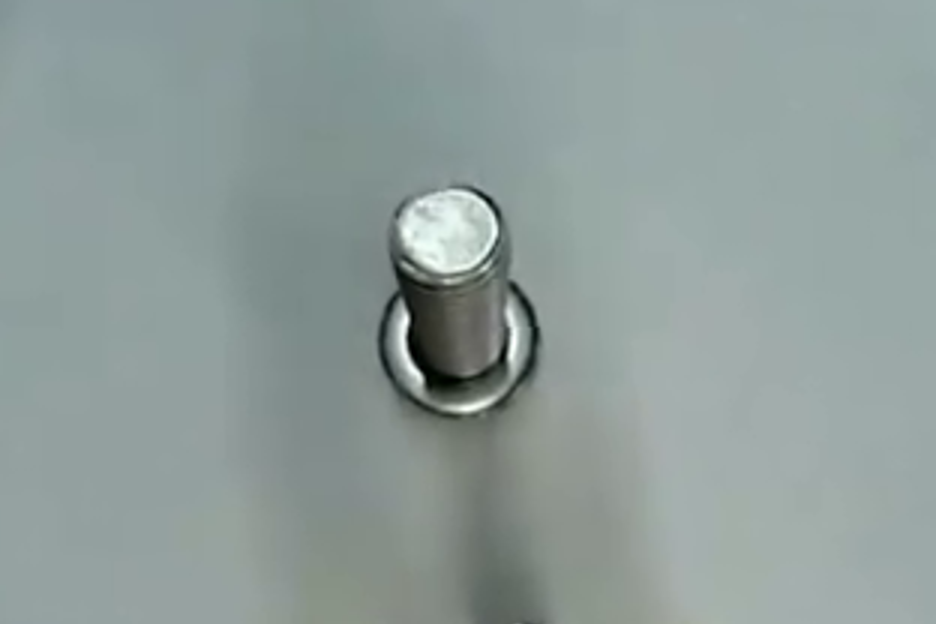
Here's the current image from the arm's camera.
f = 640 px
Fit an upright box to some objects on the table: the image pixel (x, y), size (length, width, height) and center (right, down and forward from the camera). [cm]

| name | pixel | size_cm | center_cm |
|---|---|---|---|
| silver metal bolt | [448, 247] | [1.9, 1.7, 6.6] | [-0.2, 0.2, 12.6] |

